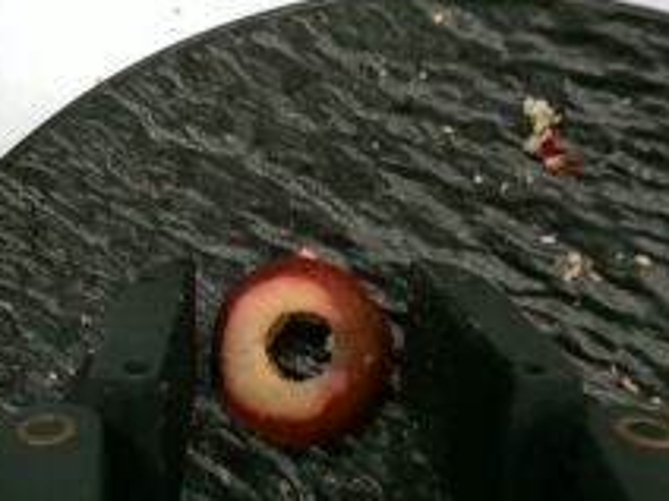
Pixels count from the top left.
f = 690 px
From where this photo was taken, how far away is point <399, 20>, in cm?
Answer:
11.8cm.
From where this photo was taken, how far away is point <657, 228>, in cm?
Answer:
11.4cm.
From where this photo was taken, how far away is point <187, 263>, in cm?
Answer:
11.2cm.
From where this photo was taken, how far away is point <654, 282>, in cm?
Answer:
11.4cm.
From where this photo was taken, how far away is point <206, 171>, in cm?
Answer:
12.2cm.
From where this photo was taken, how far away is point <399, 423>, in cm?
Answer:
11.7cm.
